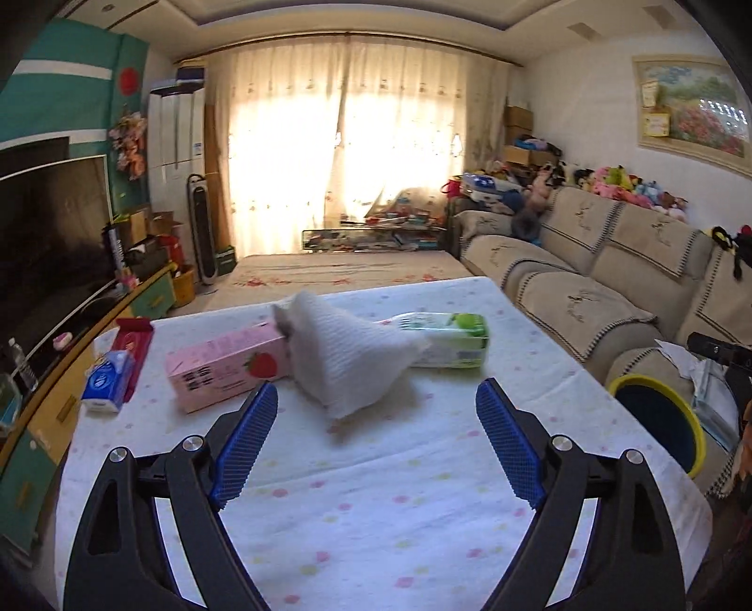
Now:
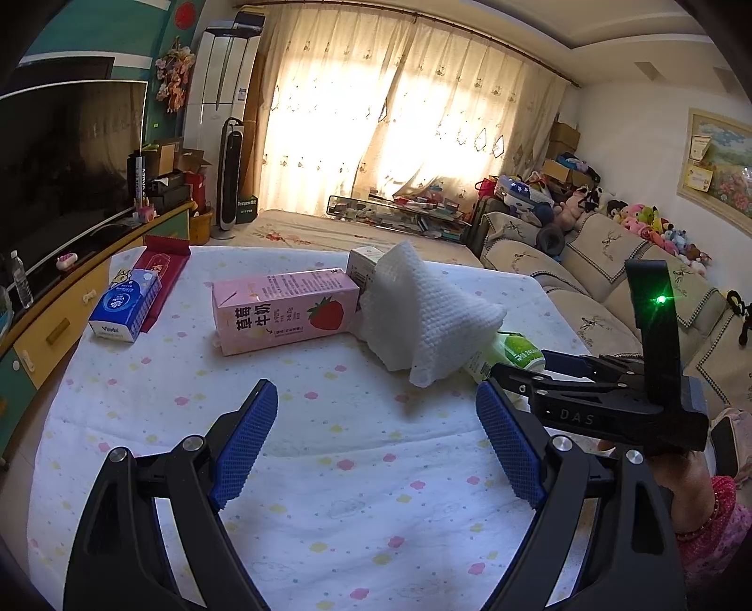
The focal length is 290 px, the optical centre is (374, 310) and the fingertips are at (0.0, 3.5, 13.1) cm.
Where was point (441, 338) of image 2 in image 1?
[345, 373]
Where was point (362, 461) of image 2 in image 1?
[293, 489]
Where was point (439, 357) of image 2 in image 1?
[351, 390]
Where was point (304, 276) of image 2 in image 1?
[237, 335]
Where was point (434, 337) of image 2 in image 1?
[338, 373]
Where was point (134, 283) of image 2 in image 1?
[111, 363]
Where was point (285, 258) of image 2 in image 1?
[232, 318]
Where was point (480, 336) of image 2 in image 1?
[392, 363]
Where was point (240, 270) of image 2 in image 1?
[194, 336]
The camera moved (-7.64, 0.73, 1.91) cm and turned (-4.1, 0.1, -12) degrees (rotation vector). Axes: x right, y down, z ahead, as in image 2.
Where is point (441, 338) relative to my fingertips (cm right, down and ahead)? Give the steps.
Same point in image 1: (345, 373)
Lens distortion: small
Without the rotation = (345, 373) rotated by (4.1, -0.1, 12) degrees = (335, 344)
Parallax in x = 335 - 441 = -106 px
Pixels from centre = 335 - 374 = -39 px
Depth = (focal length * move right - pixels from centre * move ahead) / parallax = (290 * (-7.64) - (-39) * 1.91) / (-106) = (-2215.6 - (-74.49)) / (-106) = -2141.11 / (-106) = 20.2 cm
Right of the camera = (x - centre x) * depth / focal length = (441 - 374) * 20.2 / 290 = 4.7 cm
Down from the camera = (y - centre y) * depth / focal length = (338 - 310) * 20.2 / 290 = 2.0 cm
From the fingertips = (right, down, depth) - fingertips = (4.7, 2.0, 20.2) - (0.0, 3.5, 13.1) = (4.7, -1.5, 7.1) cm
Between the fingers? no
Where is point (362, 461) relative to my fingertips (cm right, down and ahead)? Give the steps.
Same point in image 1: (293, 489)
Lens distortion: too large to triangulate
Depth: about 16.7 cm
Right of the camera: about -0.8 cm
Down from the camera: about 9.6 cm
From the fingertips = (right, down, depth) - fingertips = (-0.8, 9.6, 16.7) - (0.0, 3.5, 13.1) = (-0.8, 6.1, 3.6) cm
Between the fingers? no
